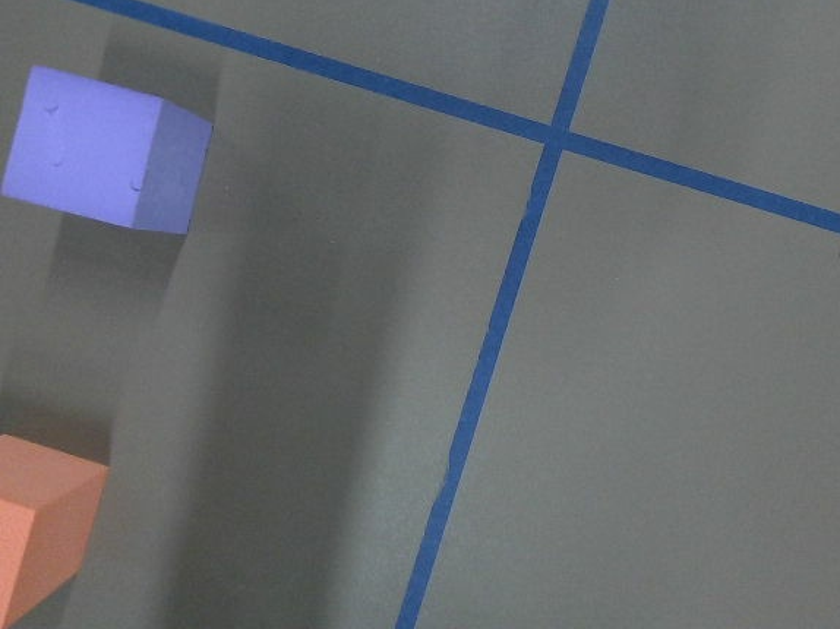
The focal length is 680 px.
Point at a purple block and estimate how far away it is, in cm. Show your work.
Pixel: (106, 152)
Opposite edges: (92, 217), (124, 89)
Size in the image = √((124 - 92)² + (217 - 89)²) = 132 px
True size ≈ 5.8 cm
Depth = focal length × true size / size in the image = 680 × 5.8 / 132 = 29.9 cm
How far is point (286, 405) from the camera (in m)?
0.361
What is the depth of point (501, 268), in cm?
35.9
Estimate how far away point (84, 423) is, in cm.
36.1
